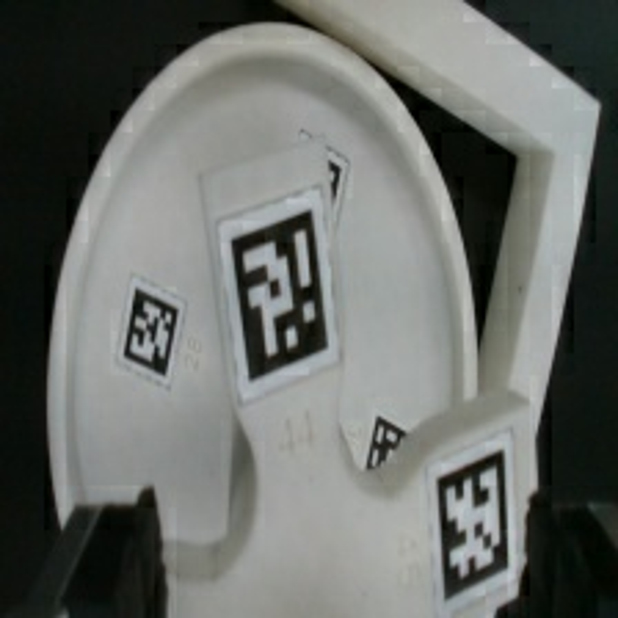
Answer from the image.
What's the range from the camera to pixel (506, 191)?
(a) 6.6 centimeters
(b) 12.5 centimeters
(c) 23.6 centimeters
(c)
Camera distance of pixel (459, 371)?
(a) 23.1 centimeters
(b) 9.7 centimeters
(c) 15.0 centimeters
(a)
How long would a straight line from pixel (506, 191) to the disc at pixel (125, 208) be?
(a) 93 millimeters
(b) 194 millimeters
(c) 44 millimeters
(b)
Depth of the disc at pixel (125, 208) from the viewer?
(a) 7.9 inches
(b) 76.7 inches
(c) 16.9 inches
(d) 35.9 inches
(a)
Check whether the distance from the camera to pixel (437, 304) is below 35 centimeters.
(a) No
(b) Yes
(b)
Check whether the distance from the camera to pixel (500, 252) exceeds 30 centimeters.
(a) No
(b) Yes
(a)
